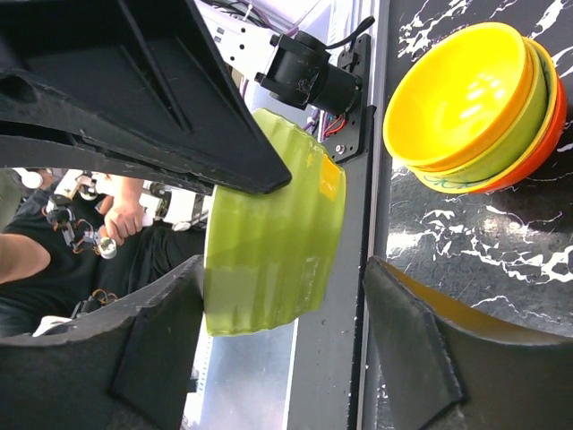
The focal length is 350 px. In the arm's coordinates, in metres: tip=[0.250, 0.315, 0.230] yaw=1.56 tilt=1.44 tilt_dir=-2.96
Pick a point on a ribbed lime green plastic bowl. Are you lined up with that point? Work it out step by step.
Ribbed lime green plastic bowl: pixel (269, 233)
Going straight down, the gripper lands at: (532, 319)
Gap right in the image ≈ 0.021 m, after correcting for the viewing angle (in raw pixels, the point is left of the landing spot)
Gap up in the image ≈ 0.001 m
Image right, in the arm's axes = (cos(yaw), sin(yaw)) = (cos(1.56), sin(1.56)) = (0.011, 1.000)
Image up, in the arm's axes = (-sin(yaw), cos(yaw)) = (-1.000, 0.011)
Move = gap right × image right + gap up × image up = 0.021 × (0.011, 1.000) + 0.001 × (-1.000, 0.011) = (-0.001, 0.021) m
Target = tip + move = (0.250, 0.315) + (-0.001, 0.021) = (0.249, 0.336) m
Distance to move = √((-0.001)² + 0.021²) = 0.021 m
Lined up (within 0.02 m)? 0.021 ≥ 0.02, so no
